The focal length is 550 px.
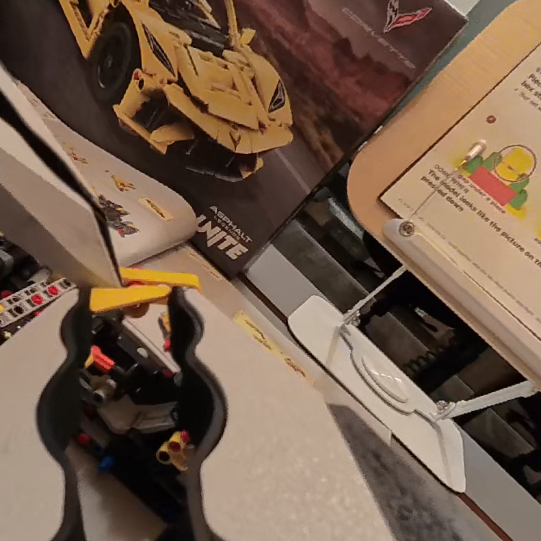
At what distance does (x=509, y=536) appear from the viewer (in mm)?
540

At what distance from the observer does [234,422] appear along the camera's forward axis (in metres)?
0.09

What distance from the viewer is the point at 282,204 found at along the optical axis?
0.52 metres

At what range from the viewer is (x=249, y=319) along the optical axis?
0.49 meters
